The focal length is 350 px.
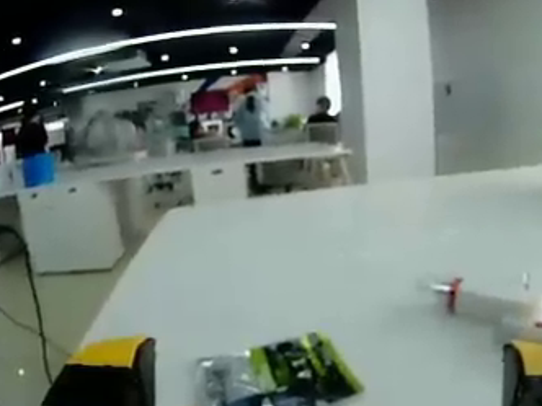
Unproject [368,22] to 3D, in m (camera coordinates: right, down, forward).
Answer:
(0.750, -1.489, 2.475)

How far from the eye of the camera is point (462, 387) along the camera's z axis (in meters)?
0.26

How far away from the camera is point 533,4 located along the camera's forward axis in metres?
1.88

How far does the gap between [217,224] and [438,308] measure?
2.092 ft

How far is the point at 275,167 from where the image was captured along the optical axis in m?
3.38

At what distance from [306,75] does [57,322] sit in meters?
4.47

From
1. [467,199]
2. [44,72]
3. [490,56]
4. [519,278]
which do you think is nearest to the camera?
[519,278]

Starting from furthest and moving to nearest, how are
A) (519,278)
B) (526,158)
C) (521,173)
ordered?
(526,158), (521,173), (519,278)

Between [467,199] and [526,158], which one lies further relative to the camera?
[526,158]

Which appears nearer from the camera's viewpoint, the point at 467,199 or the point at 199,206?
the point at 467,199

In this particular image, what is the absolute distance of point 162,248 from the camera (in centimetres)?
76.8

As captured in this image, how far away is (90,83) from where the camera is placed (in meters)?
5.06

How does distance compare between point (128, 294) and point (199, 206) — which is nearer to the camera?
point (128, 294)

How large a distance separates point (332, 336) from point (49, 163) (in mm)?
3021

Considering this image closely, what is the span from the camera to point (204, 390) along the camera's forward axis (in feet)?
1.04

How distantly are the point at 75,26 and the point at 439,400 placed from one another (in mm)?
5071

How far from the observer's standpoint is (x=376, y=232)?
2.373ft

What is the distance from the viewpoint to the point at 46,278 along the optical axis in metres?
2.44

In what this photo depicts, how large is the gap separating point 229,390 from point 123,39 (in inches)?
208.62

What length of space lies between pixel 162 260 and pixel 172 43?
519.2 cm

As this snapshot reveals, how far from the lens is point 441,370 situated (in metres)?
0.29

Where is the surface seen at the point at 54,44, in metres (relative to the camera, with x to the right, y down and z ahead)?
(-3.309, -2.210, 3.978)

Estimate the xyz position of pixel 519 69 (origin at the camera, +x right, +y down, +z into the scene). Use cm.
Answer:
(207.2, -114.7, 221.3)
